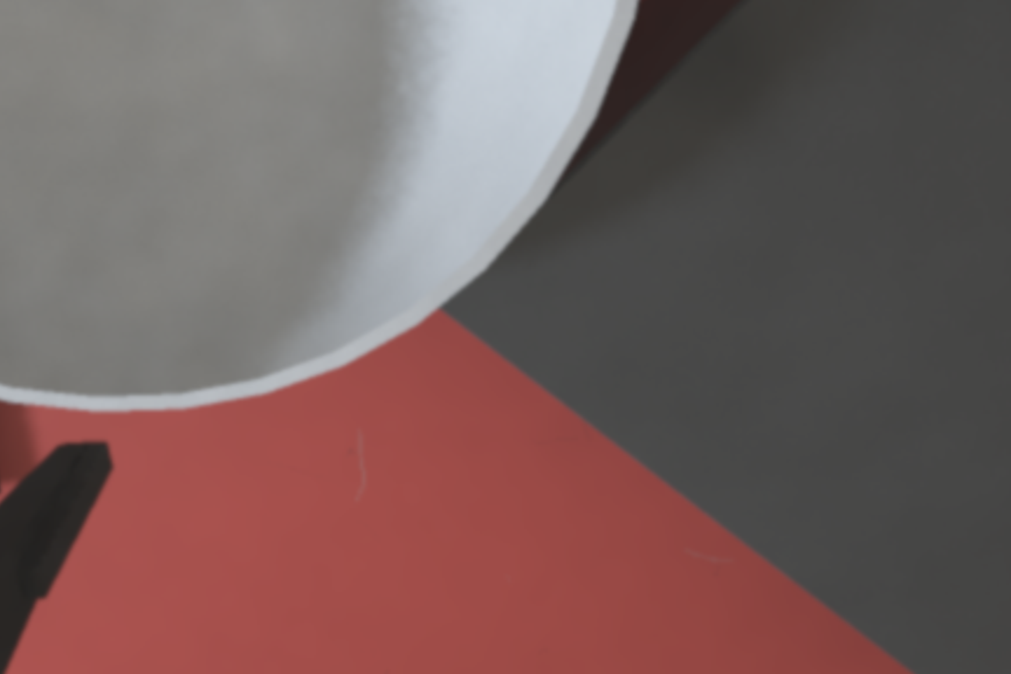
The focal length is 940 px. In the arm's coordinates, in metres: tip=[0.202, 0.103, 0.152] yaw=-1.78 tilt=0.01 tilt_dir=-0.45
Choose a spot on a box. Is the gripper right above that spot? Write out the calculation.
Box: at (904, 253)
Going straight down, the gripper lands at: (517, 130)
Offset right in the image ≈ 0.068 m
Offset up in the image ≈ -0.009 m
Image right, in the arm's axes = (cos(yaw), sin(yaw)) = (cos(-1.78), sin(-1.78)) = (-0.208, -0.978)
Image up, in the arm's axes = (-sin(yaw), cos(yaw)) = (0.978, -0.208)
Move = offset right · image right + offset up · image up = 0.068 · (-0.208, -0.978) + (-0.009) · (0.978, -0.208) = (-0.023, -0.065) m
Target = tip + move = (0.202, 0.103) + (-0.023, -0.065) = (0.179, 0.038) m
Distance to move = √((-0.023)² + (-0.065)²) = 0.069 m
Lined up (within 0.02 m)? 0.069 ≥ 0.02, so no
